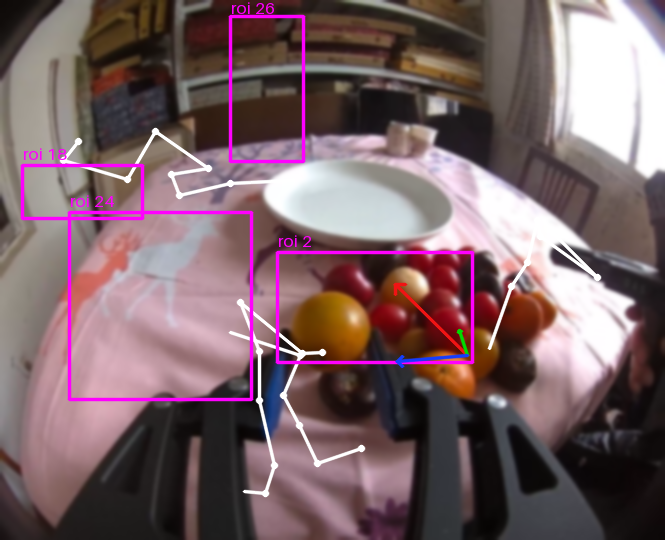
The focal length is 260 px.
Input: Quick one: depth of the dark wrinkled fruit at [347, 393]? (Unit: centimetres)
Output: 13.9
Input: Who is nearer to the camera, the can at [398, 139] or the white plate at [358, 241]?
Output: white plate
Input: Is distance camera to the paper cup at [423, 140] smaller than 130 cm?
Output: yes
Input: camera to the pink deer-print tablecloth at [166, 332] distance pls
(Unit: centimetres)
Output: 18.1
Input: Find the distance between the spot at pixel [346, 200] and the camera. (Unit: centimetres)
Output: 36.7
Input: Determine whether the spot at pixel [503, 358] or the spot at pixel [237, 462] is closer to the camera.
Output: spot at pixel [237, 462]
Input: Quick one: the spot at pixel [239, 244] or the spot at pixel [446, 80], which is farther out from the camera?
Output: spot at pixel [446, 80]
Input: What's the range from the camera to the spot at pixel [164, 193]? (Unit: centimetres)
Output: 41.7
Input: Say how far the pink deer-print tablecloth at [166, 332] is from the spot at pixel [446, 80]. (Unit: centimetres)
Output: 176.9
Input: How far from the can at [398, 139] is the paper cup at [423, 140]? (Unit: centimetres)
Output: 6.8
